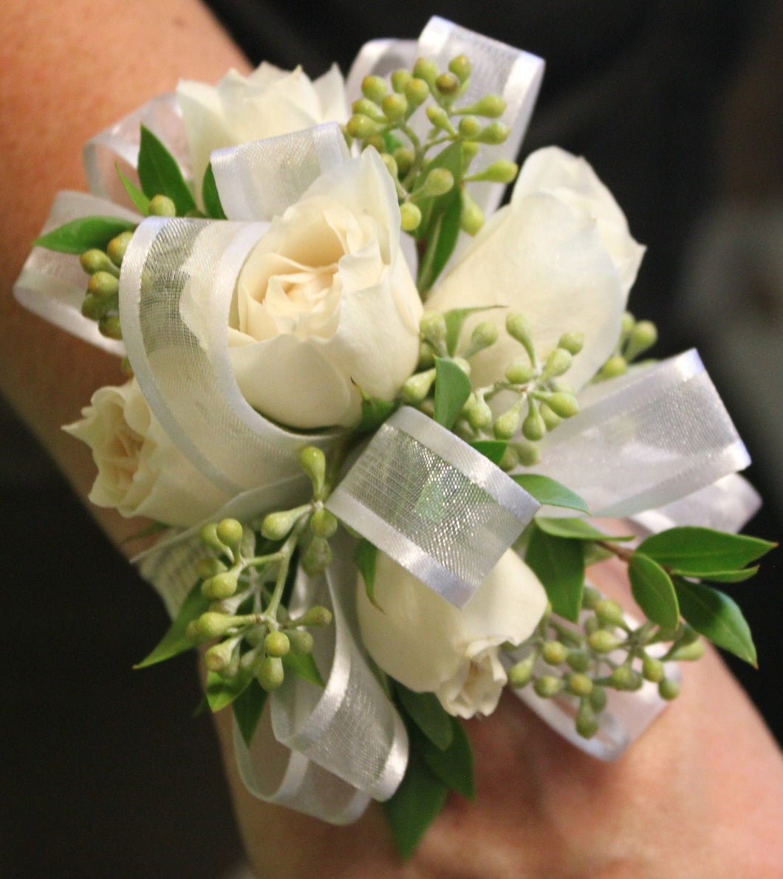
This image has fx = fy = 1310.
> How far is it from the floral arrangement @ (391, 419) over to the white rose @ (326, 302)? Answer in a sentence.
As the crow flies, the floral arrangement @ (391, 419) to the white rose @ (326, 302) is 0.8in.
> Is it more than 3in from the camera to the white rose @ (326, 302)?
Yes.
> From this vantage point, how far off is the ribbon loop @ (199, 349)? Answer in a sentence.
The ribbon loop @ (199, 349) has a depth from the camera of 7.0in.
> Say the depth of the floral arrangement @ (391, 419). Answer in a sentence.
Seen from the camera, the floral arrangement @ (391, 419) lies at a depth of 7.3in.
> Say which is nearer to the lens: point (97, 365) or point (337, 455). Answer in a sentence.
Of point (97, 365) and point (337, 455), the shallower in depth is point (337, 455).
> Find the distance between point (233, 162) and the camera. Answer in a sentence.
The camera depth at point (233, 162) is 7.4in.
